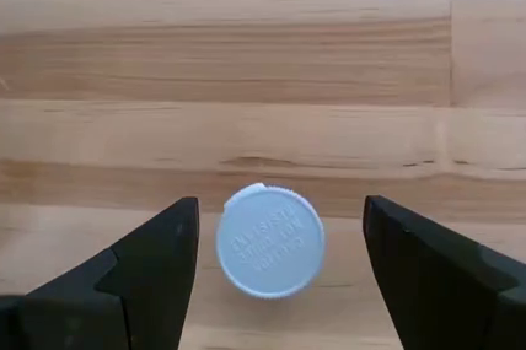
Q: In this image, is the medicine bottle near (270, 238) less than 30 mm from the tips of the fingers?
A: yes
